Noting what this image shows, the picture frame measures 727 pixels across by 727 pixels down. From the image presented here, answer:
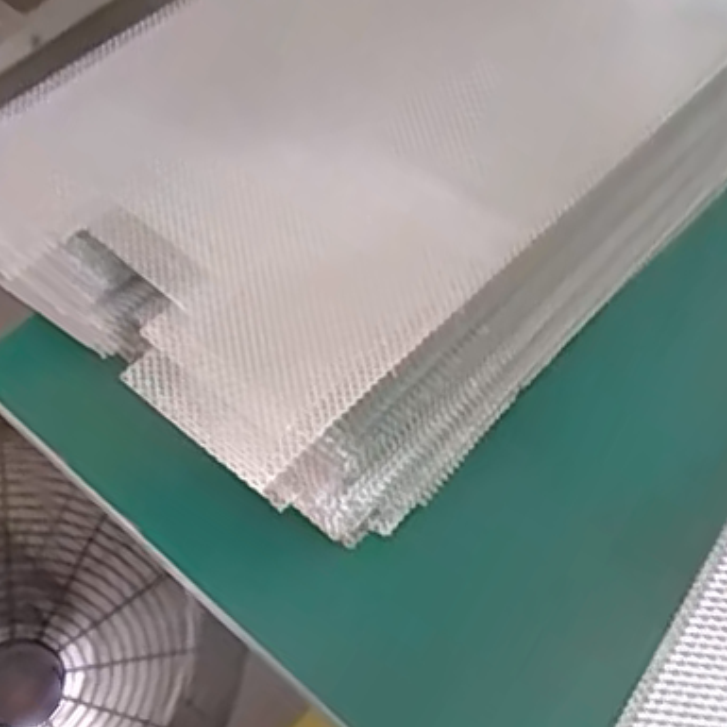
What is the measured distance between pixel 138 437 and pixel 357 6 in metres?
0.293

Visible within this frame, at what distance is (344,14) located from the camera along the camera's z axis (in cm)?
59.8

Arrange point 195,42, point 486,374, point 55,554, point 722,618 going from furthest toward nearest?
point 55,554, point 195,42, point 486,374, point 722,618

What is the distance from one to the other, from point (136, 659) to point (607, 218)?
0.665m

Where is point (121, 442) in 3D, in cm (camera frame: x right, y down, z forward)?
(-15.1, 5.0, 68.9)

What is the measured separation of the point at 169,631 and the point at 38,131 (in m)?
0.570

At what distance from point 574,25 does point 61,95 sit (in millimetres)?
275

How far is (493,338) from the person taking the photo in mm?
498

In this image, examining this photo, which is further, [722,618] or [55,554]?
[55,554]

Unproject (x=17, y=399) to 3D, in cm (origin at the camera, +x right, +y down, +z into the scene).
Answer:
(-19.3, 2.1, 62.2)

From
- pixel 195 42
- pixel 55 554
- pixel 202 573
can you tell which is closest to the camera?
pixel 195 42

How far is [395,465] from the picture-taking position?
485 millimetres

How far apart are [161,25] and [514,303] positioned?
9.99 inches

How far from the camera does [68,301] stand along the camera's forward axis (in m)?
0.539

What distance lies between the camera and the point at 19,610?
0.950m

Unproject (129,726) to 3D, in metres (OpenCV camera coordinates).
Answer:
(-0.222, 0.345, 1.029)

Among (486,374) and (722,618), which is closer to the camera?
(722,618)

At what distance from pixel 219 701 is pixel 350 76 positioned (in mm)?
685

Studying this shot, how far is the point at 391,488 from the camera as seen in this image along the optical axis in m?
0.490

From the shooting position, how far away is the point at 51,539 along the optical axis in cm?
95.8

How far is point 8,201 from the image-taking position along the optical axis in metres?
0.586

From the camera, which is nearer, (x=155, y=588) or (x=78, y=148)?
(x=78, y=148)

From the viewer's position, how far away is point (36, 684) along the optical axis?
96.1cm
